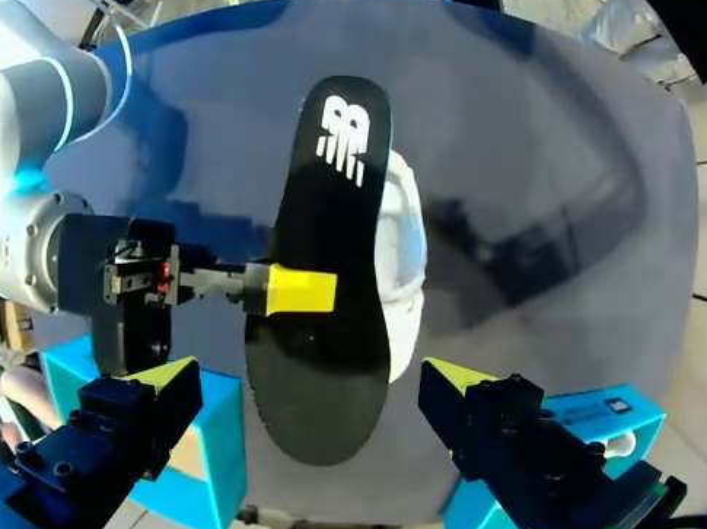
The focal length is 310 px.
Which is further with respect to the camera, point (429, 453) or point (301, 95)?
point (429, 453)

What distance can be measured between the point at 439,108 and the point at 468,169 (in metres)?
0.095

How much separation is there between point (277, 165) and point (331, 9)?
0.921ft

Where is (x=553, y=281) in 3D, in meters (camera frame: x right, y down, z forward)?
(0.310, 0.031, 0.404)

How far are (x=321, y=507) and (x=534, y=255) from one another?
0.595 metres

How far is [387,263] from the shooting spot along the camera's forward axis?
332 mm

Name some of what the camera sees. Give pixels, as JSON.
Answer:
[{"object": "insole", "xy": [330, 226]}, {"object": "shoe", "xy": [403, 254]}]

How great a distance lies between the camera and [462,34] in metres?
0.362

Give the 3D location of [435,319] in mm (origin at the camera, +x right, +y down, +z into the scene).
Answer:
(115, 78, 419)

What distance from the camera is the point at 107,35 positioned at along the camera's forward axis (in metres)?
1.076

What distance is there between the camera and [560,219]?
39.2cm

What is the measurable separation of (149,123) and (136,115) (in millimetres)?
43

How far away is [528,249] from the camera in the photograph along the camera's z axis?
40.1 centimetres

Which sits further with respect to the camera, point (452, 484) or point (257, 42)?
point (452, 484)

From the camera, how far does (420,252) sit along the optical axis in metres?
0.300

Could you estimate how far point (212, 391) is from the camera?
0.394 meters

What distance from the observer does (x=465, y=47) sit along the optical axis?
1.200 feet

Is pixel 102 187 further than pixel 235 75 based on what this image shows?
Yes
